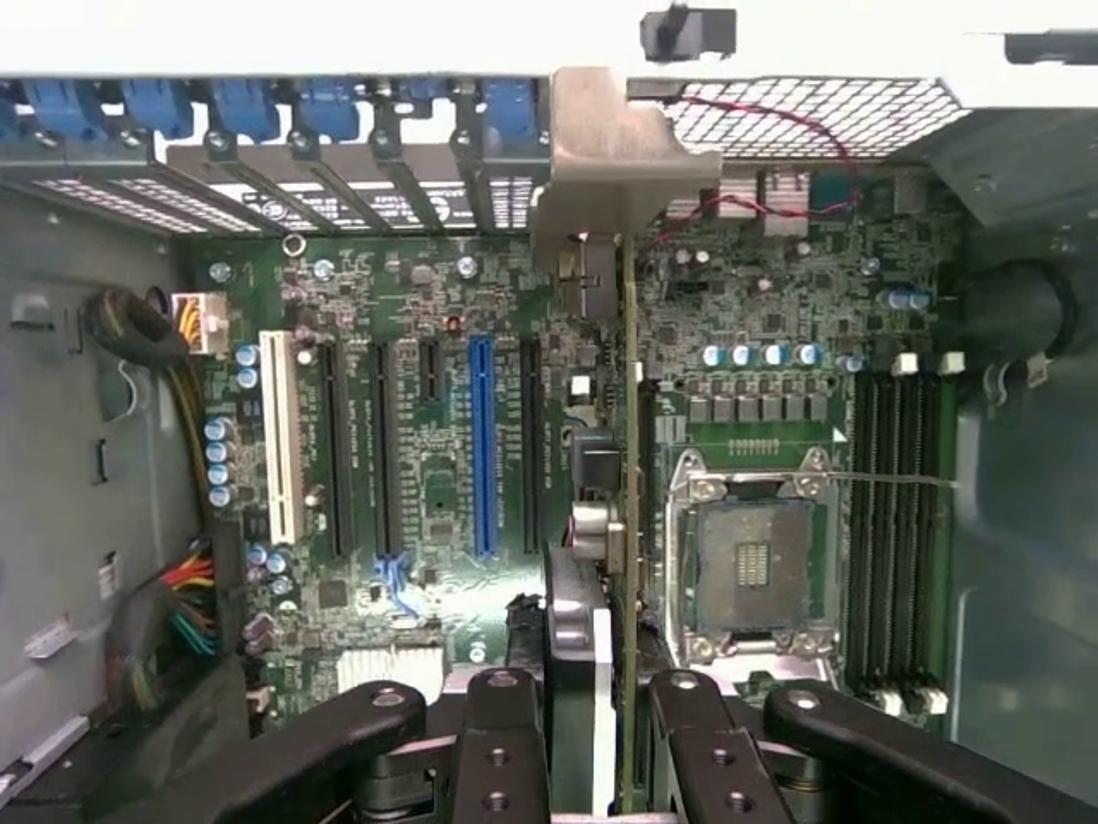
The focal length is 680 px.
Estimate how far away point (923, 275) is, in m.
0.288
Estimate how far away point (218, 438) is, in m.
0.272
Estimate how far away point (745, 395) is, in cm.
28.7
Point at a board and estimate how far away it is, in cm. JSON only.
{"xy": [429, 430], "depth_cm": 28.3}
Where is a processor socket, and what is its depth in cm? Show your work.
Pixel: (755, 551)
Edge pixels: (664, 557), (835, 554)
Span in the image = √((835 − 664)² + (557 − 554)²) = 171 px
Physical span ≈ 7.6 cm
Depth = focal length × physical span / span in the image = 680 × 7.6 / 171 = 30.2 cm
